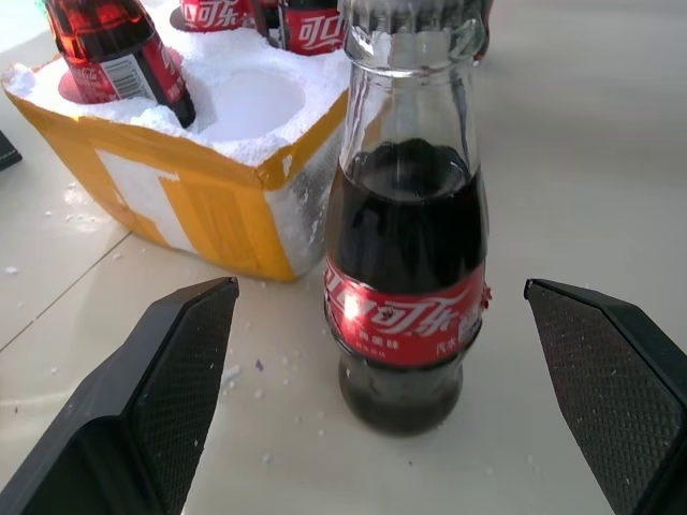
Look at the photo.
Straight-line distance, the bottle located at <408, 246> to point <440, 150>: 1.1 in.
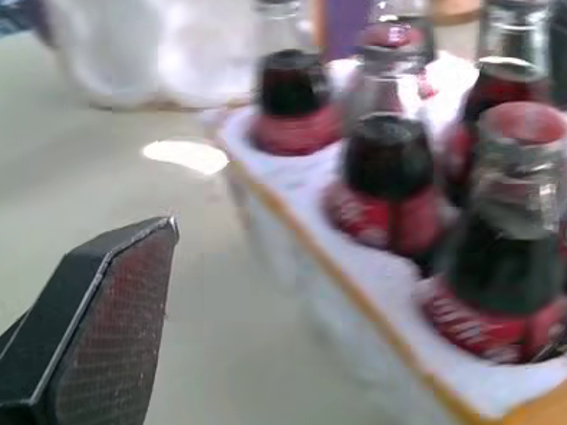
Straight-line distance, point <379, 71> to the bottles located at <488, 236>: 3.4 in.
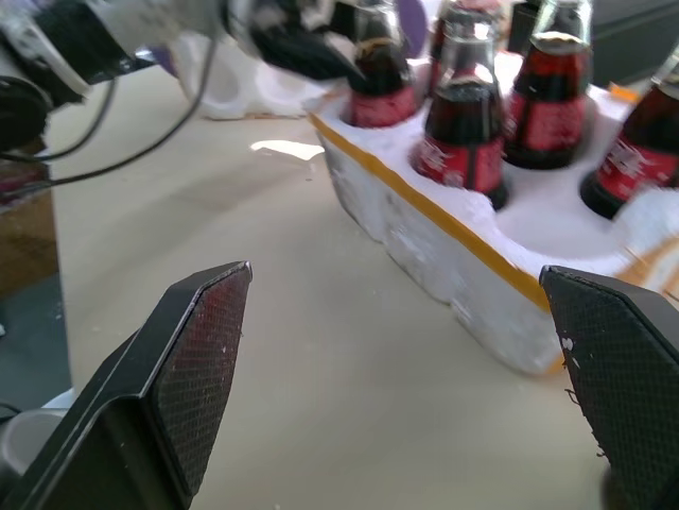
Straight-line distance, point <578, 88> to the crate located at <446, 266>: 5.5 in.
